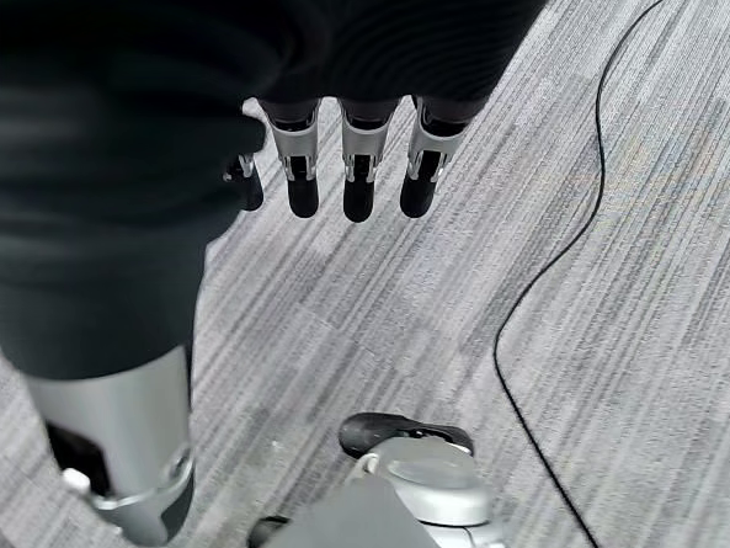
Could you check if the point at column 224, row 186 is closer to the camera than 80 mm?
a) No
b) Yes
b) Yes
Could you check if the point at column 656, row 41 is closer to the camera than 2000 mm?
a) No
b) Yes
b) Yes
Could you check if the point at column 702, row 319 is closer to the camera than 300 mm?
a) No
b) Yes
a) No
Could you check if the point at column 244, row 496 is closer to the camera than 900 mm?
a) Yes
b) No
a) Yes
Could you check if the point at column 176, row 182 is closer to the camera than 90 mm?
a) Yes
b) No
a) Yes
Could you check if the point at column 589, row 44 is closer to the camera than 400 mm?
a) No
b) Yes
a) No
